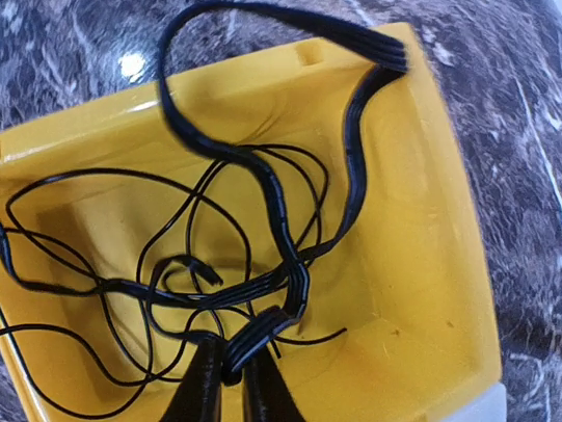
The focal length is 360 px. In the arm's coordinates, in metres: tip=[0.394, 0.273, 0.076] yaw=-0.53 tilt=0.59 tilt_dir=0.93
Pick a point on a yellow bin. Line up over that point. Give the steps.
Yellow bin: at (403, 282)
Going straight down, the gripper lands at: (232, 354)
Offset right in the picture ≈ 0.064 m
Offset up in the picture ≈ 0.014 m
Picture right, in the arm's axes = (cos(yaw), sin(yaw)) = (cos(-0.53), sin(-0.53)) = (0.863, -0.506)
Picture up, in the arm's axes = (-sin(yaw), cos(yaw)) = (0.506, 0.863)
Move = offset right × picture right + offset up × picture up = 0.064 × (0.863, -0.506) + 0.014 × (0.506, 0.863) = (0.062, -0.020) m
Goal = tip + move = (0.394, 0.273) + (0.062, -0.020) = (0.456, 0.253) m
Length of the move = √(0.062² + (-0.020)²) = 0.065 m
Lined up to begin with (within 0.02 m)? 0.065 ≥ 0.02, so no
